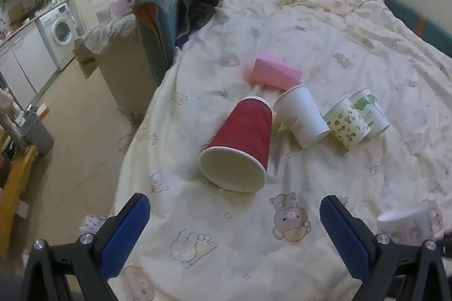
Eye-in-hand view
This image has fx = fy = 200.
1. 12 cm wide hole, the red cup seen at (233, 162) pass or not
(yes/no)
yes
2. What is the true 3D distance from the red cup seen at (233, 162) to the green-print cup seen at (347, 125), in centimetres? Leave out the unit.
19.2
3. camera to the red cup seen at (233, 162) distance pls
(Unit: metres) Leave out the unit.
0.226
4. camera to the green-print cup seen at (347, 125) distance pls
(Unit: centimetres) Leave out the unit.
27.9
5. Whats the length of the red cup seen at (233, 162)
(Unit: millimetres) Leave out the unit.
128
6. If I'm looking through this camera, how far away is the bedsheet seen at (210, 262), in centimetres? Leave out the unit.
19.5
